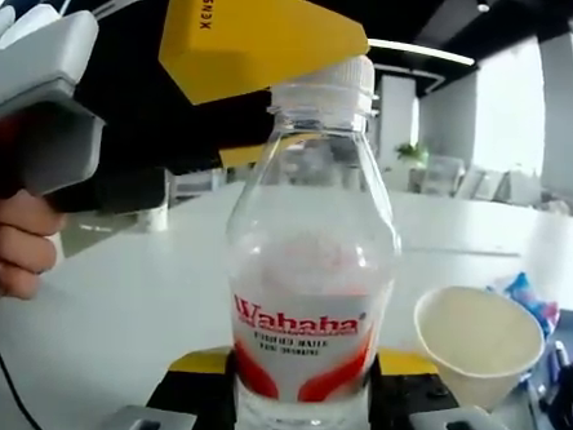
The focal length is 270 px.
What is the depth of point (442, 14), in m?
2.410
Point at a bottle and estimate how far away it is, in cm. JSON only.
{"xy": [312, 236], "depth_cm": 6.7}
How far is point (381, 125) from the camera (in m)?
4.892
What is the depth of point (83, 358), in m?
0.146
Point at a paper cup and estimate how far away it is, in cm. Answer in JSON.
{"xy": [482, 340], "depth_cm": 11.6}
